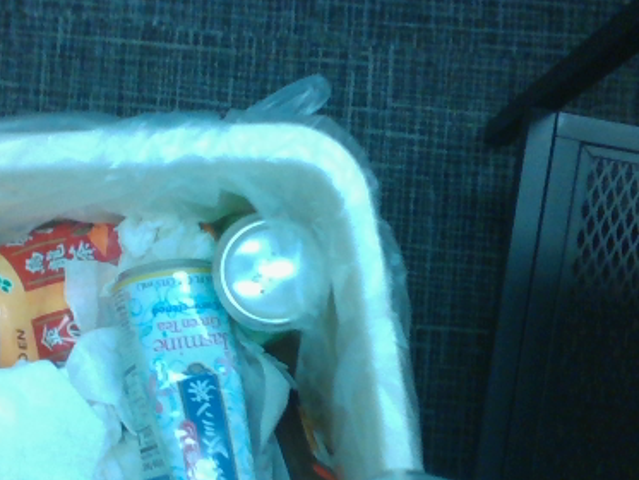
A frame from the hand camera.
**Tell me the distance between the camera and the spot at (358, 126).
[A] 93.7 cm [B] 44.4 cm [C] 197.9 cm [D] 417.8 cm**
[A]

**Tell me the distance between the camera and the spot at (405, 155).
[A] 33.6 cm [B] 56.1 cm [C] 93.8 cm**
[C]

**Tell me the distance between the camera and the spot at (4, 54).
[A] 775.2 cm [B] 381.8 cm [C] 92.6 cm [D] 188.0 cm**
[C]

